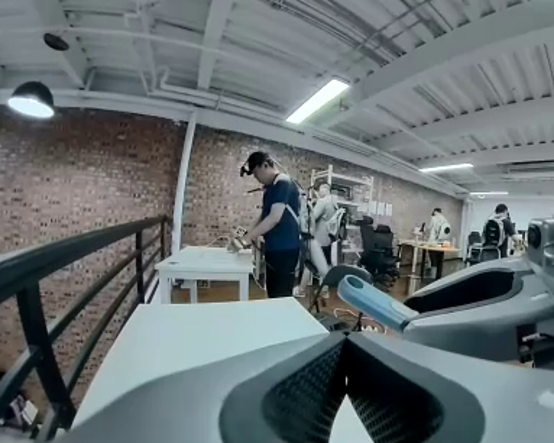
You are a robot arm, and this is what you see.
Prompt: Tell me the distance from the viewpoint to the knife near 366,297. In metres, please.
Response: 0.14

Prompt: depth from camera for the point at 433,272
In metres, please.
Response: 3.88

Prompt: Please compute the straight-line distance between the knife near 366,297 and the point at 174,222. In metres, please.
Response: 3.43

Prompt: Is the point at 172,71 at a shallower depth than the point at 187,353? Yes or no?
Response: No

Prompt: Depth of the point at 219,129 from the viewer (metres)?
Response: 3.50

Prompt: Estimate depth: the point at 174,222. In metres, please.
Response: 3.20

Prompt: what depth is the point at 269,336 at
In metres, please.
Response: 0.62

